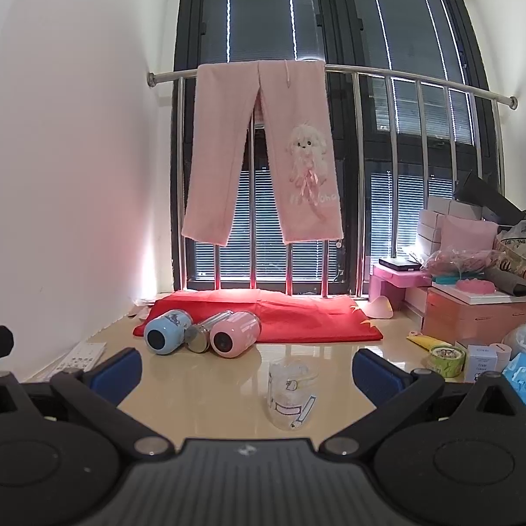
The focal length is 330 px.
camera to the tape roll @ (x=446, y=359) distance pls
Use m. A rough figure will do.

Around 0.52 metres.

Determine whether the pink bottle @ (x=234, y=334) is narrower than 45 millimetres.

no

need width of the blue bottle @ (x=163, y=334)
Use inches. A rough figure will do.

roughly 3 inches

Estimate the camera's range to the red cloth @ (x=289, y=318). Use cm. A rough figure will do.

Its depth is about 89 centimetres.

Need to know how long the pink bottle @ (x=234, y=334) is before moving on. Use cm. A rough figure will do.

Around 12 centimetres, longest side.

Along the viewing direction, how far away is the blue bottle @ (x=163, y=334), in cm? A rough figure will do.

It's 67 centimetres away.

